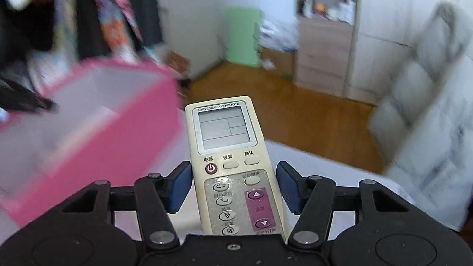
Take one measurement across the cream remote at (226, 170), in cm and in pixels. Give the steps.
Physical size ≈ 4.1 cm
Endpoints: (194, 176), (271, 164)
Apparent size = √((271 - 194)² + (176 - 164)²) = 78 px
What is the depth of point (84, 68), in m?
0.40
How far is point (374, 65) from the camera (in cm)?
160.5
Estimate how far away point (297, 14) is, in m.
1.77
